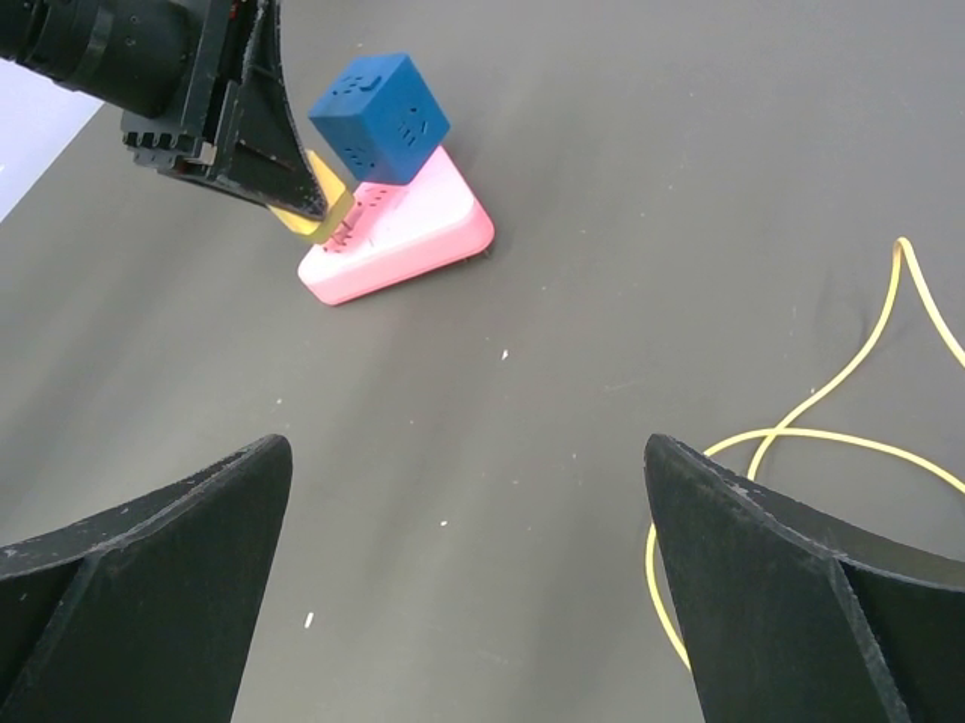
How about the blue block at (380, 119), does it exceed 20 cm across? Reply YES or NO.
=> NO
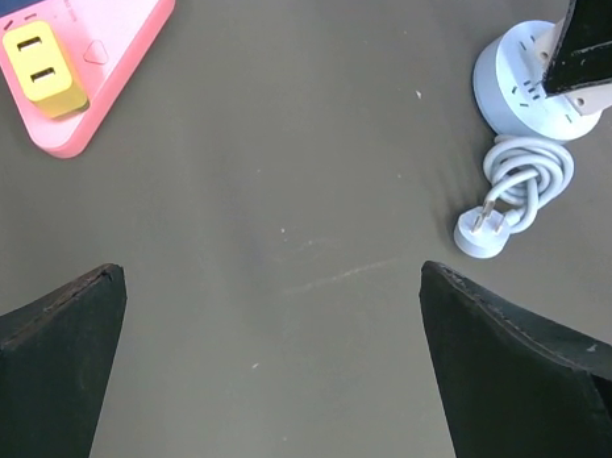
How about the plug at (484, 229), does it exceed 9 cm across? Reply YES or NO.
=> NO
